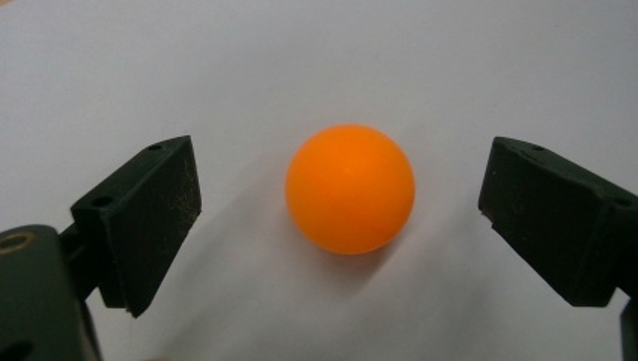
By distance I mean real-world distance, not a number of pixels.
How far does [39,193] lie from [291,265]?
0.315 ft

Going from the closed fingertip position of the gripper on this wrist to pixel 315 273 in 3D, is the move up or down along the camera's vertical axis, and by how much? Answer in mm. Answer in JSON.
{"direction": "down", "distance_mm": 36}

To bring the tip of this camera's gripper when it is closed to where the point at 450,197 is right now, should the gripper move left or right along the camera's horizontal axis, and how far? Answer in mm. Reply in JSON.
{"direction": "right", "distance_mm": 45}

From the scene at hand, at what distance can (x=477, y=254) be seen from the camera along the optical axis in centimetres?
11.4

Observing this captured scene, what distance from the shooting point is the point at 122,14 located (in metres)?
0.153

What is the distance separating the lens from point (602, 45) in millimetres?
154

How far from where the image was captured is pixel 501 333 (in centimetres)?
10.5

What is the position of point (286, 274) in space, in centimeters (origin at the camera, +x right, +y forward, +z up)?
(-1.1, 11.0, -3.1)

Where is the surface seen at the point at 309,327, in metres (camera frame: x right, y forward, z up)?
(-0.003, 0.104, -0.047)

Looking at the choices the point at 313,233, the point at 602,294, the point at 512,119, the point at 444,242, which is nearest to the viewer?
the point at 602,294

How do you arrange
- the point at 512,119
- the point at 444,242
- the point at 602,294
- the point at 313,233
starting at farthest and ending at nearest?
the point at 512,119, the point at 444,242, the point at 313,233, the point at 602,294

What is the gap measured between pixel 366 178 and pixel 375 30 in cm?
9.8

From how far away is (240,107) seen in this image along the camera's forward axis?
134 mm

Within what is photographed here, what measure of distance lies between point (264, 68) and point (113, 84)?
6.4cm

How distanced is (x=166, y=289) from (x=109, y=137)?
6.6cm

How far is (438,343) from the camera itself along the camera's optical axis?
0.338ft

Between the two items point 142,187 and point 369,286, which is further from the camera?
point 369,286

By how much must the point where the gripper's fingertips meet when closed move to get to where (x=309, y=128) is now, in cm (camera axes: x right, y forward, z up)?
(-0.9, 2.4, 1.6)

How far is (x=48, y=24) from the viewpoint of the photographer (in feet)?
0.493

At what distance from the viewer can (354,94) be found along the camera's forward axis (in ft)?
0.454

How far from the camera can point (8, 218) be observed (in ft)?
0.375

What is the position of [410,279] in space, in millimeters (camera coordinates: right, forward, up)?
(31, 110, -33)

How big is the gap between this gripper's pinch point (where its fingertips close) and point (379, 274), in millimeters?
40

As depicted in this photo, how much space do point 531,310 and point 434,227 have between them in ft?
0.133

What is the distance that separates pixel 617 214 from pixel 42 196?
16.7 cm

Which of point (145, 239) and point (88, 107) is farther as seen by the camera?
point (88, 107)

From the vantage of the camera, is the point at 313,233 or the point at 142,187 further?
the point at 313,233
